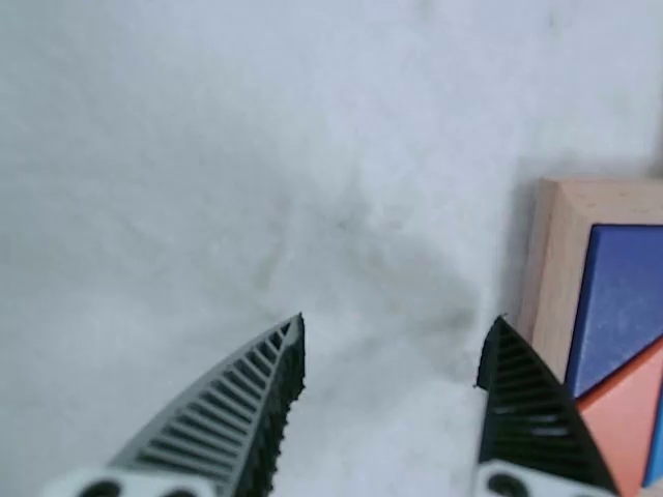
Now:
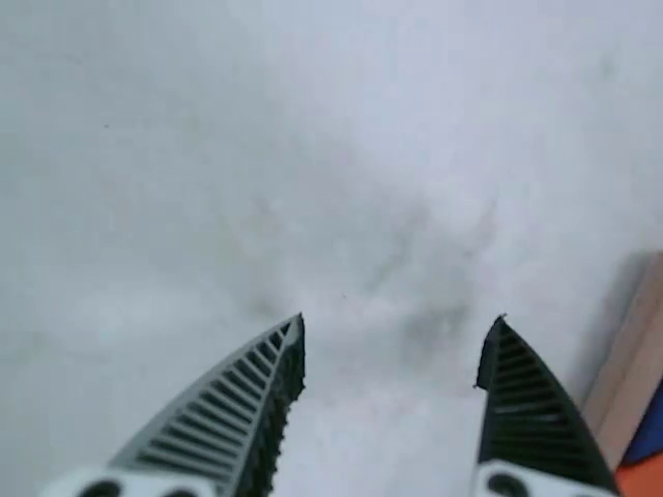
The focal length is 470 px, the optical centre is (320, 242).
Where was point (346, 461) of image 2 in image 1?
[296, 454]
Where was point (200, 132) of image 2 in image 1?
[57, 166]
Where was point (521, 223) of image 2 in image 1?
[391, 185]
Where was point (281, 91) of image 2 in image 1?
[117, 110]
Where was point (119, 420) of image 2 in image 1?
[72, 452]
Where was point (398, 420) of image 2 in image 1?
[333, 406]
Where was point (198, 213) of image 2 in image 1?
[79, 244]
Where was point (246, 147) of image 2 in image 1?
[102, 171]
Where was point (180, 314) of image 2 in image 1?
[93, 342]
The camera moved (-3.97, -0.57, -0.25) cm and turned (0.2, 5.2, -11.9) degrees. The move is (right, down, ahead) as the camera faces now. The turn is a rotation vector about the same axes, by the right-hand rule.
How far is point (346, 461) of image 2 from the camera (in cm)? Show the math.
Match in image 1: (296, 454)
Lens distortion: small
Corrected for the turn = (296, 454) rotated by (-0.2, -5.2, 11.9) degrees = (209, 445)
Shift in x = 209 − 346 = -137 px
Pixels from centre = 209 − 320 = -111 px
Depth = (focal length × move right − pixels from centre × move ahead) / shift = (470 × (-3.97) − (-111) × (-0.25)) / (-137) = (-1865.9 − 27.75) / (-137) = -1893.65 / (-137) = 13.8 cm
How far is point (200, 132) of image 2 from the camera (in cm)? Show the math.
Match in image 1: (57, 166)
Lens distortion: small
Corrected for the turn = (57, 166) rotated by (-0.2, -5.2, 11.9) degrees = (21, 103)
Shift in x = 21 − 200 = -179 px
Pixels from centre = 21 − 320 = -299 px
Depth = (focal length × move right − pixels from centre × move ahead) / shift = (470 × (-3.97) − (-299) × (-0.25)) / (-179) = (-1865.9 − 74.75) / (-179) = -1940.65 / (-179) = 10.8 cm
